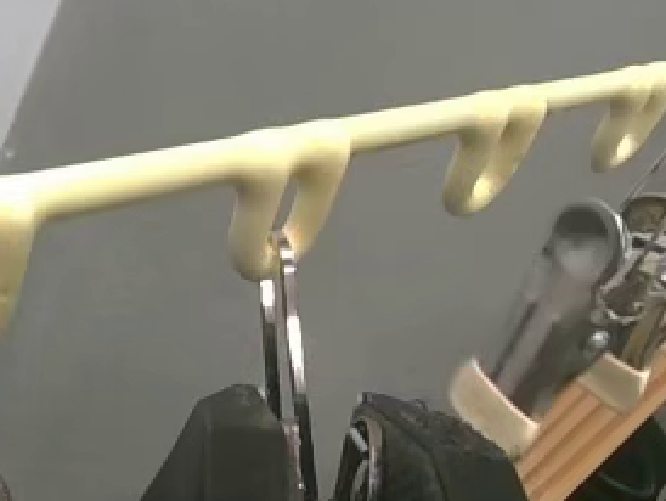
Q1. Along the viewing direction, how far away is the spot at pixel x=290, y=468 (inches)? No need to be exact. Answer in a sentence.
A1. I'd say 3 inches.

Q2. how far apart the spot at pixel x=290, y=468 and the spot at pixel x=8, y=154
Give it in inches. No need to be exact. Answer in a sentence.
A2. My estimate is 40 inches.

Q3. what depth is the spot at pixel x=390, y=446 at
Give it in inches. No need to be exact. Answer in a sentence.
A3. It's roughly 4 inches from the lens.

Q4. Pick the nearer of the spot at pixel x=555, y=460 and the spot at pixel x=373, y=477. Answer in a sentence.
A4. The spot at pixel x=373, y=477 is closer to the camera.

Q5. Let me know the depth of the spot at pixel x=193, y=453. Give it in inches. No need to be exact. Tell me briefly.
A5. About 3 inches from the camera.

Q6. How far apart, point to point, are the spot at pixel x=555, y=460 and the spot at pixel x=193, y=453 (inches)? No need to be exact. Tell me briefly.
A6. ~18 inches

